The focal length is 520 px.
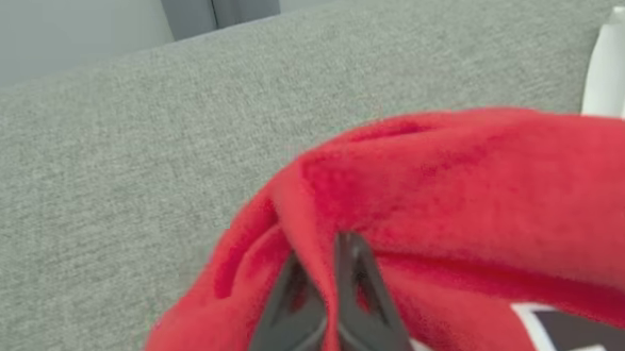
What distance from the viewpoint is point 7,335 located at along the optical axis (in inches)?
4.90

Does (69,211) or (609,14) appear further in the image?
(609,14)

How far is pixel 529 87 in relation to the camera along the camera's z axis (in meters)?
0.17

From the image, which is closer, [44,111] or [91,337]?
[91,337]

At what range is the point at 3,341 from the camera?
0.12 meters

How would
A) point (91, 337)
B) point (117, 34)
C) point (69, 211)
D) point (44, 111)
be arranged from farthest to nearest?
point (117, 34), point (44, 111), point (69, 211), point (91, 337)

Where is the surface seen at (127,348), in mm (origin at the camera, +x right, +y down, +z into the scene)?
(-44, 41, 120)

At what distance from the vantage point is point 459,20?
0.652 feet

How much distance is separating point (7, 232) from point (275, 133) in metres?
0.08

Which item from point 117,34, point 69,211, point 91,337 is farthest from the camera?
point 117,34

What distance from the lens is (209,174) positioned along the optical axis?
0.15m

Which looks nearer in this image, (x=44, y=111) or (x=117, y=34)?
(x=44, y=111)

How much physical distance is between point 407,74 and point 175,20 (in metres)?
0.36

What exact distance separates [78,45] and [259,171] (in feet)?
1.33

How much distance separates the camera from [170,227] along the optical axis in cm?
14.2

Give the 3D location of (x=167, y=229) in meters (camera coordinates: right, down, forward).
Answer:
(-0.039, 0.015, 0.142)

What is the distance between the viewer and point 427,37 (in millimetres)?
193

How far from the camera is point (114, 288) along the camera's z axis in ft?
0.43

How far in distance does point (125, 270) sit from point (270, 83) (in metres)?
0.08

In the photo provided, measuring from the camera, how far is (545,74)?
0.17 meters

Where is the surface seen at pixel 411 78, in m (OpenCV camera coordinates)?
(0.034, -0.033, 0.177)

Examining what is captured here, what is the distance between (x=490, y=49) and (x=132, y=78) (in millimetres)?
127

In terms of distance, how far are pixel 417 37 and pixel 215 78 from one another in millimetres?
75
